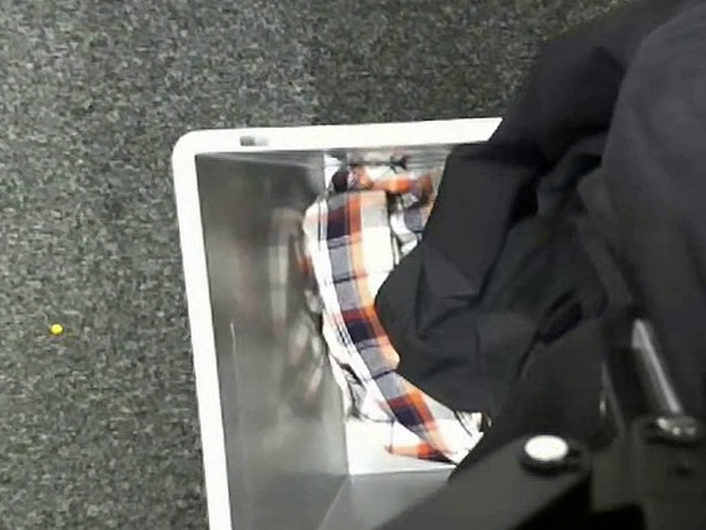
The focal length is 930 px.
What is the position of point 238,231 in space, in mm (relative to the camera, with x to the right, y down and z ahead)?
(-89, -26, 766)

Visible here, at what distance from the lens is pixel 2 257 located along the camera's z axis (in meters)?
1.483

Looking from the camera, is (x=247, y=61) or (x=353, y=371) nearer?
(x=353, y=371)

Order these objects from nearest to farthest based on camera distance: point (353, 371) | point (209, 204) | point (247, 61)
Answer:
point (209, 204) → point (353, 371) → point (247, 61)

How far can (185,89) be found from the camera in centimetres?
141.4

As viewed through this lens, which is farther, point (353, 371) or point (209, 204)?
point (353, 371)

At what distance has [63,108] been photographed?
144.6 cm

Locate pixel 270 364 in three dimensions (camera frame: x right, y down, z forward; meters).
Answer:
(-0.070, 0.089, 0.843)

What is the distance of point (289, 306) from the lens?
3.015ft

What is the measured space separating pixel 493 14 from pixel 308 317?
60.3 cm

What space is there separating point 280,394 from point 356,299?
0.139 meters

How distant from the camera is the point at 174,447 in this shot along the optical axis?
4.822 ft

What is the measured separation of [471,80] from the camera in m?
1.345

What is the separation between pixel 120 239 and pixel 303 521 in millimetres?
686

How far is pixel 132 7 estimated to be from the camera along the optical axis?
141.5cm

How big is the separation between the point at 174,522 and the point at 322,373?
0.591 metres

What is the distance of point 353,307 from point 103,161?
2.096 feet

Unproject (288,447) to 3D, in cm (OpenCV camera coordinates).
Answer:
(-5.7, 16.9, 87.8)

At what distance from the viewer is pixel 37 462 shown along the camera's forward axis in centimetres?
150.6

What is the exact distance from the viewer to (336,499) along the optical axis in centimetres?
103.8

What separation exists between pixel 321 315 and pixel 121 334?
56.0 centimetres

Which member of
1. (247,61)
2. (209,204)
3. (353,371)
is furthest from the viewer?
(247,61)
